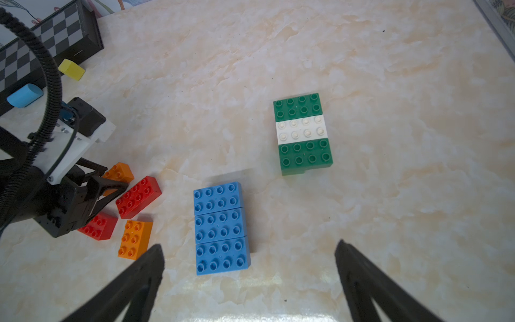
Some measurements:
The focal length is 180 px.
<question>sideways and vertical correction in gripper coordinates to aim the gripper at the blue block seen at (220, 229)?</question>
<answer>4.2 centimetres left; 9.0 centimetres down</answer>
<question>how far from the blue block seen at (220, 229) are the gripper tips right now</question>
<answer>14.2 centimetres</answer>
